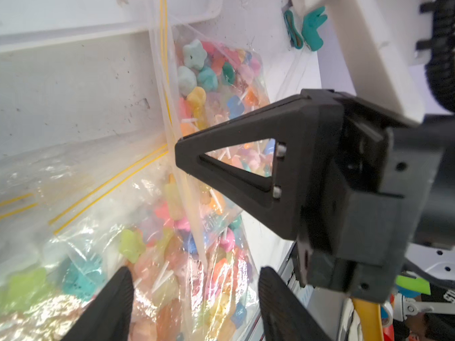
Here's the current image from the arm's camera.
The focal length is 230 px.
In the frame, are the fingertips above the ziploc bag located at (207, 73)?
No.
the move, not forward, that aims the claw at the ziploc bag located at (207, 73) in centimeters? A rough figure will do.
Right by 1 cm; up by 5 cm.
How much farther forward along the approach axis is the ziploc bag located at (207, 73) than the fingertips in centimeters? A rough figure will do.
16 cm.
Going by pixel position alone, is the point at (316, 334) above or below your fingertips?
Below.
